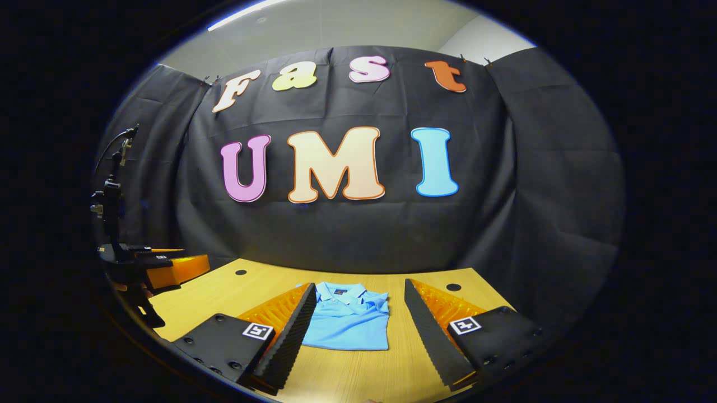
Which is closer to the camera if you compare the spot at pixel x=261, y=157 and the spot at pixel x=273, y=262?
spot at pixel x=261, y=157
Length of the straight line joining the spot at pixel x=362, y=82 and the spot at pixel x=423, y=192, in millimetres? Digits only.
621
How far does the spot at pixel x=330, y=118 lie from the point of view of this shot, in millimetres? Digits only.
640
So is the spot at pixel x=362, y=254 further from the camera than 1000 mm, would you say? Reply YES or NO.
NO.
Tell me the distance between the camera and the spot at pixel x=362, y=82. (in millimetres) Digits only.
630
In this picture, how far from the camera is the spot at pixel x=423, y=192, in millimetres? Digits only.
627
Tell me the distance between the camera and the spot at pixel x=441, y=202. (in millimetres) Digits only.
623
